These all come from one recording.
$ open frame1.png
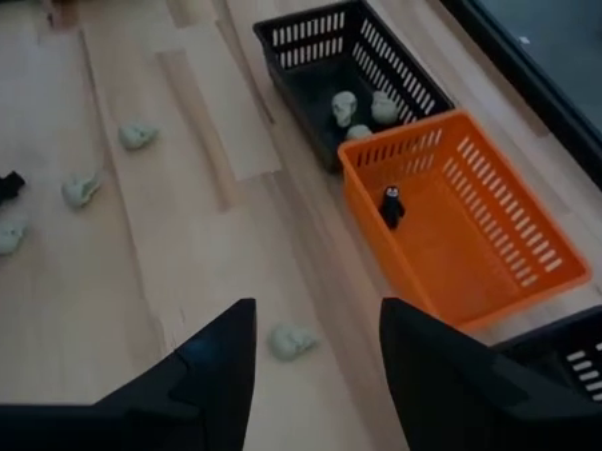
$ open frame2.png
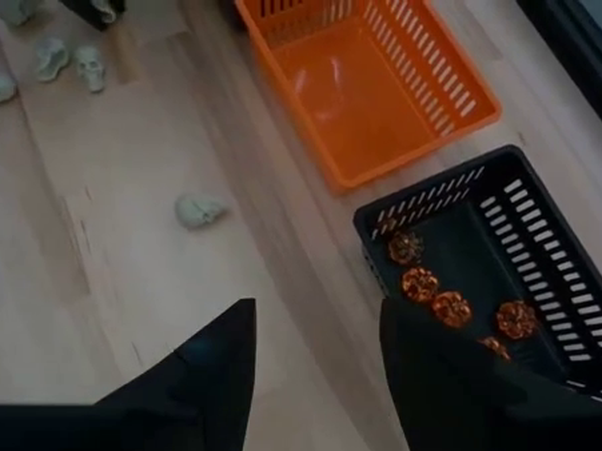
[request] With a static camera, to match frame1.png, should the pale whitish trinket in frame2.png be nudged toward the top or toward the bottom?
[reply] Toward the bottom.
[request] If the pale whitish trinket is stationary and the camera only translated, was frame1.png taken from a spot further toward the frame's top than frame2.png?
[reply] Yes.
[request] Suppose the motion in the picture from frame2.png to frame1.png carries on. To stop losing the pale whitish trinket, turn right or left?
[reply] Right.
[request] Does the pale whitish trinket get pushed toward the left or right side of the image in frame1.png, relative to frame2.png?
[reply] Right.
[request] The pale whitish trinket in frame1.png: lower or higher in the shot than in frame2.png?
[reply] Lower.
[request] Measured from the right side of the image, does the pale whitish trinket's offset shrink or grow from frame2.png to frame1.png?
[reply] Shrink.
